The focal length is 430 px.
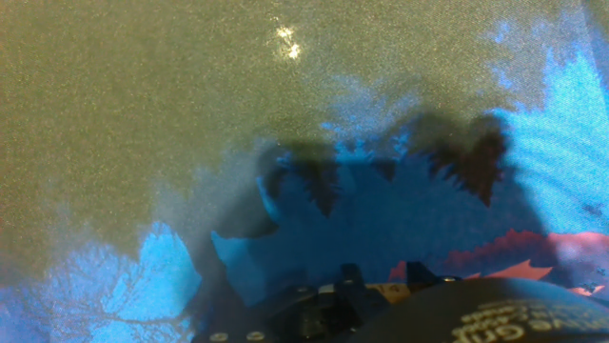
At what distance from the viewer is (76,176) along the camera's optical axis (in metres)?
0.225

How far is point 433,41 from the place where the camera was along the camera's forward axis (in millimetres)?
226

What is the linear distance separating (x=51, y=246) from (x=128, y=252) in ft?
0.131

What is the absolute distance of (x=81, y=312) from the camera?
237 mm

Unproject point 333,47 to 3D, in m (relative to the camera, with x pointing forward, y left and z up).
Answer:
(0.223, -0.012, 0.065)

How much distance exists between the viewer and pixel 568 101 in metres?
0.236

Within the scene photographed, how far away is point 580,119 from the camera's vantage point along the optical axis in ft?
0.781

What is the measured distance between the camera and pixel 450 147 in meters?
0.236

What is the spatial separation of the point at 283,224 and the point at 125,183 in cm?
8.6

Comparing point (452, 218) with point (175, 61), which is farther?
point (452, 218)

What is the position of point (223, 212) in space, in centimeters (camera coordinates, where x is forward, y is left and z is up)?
(23.3, 4.7, -2.1)

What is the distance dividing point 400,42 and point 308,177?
0.281ft

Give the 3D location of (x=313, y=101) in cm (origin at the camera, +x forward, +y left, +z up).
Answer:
(22.6, -0.2, 3.8)

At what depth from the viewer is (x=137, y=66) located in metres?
0.217

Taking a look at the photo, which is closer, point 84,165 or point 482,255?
point 84,165

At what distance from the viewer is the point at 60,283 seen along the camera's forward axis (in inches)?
9.19

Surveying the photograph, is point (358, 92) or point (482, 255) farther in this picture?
point (482, 255)

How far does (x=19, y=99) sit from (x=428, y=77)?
20.9cm

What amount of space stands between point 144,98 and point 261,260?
4.15 inches

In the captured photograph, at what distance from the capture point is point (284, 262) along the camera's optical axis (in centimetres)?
24.0

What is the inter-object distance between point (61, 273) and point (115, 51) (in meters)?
0.122
